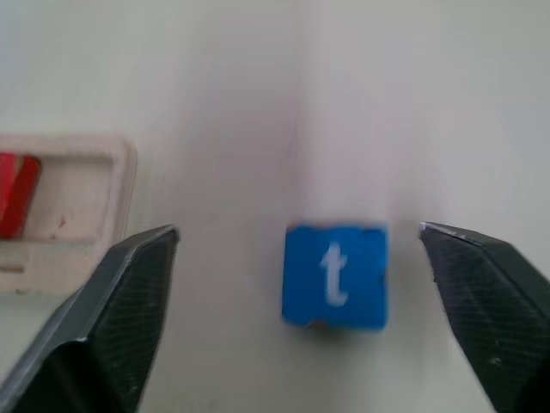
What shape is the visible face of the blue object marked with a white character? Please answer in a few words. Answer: Roughly square
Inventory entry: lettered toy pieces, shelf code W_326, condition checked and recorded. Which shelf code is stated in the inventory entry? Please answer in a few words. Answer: Shelf code W_326
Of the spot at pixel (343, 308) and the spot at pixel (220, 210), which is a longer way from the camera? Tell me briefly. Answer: The spot at pixel (220, 210), by depth.
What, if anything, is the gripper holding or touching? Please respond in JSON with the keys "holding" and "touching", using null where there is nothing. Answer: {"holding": null, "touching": null}
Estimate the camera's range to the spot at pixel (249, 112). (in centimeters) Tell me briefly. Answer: About 12.7 centimeters.
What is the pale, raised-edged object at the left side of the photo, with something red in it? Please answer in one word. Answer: Tray
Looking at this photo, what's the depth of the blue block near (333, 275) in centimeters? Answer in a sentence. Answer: I'd estimate 9.8 centimeters.
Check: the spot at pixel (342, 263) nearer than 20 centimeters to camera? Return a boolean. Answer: True
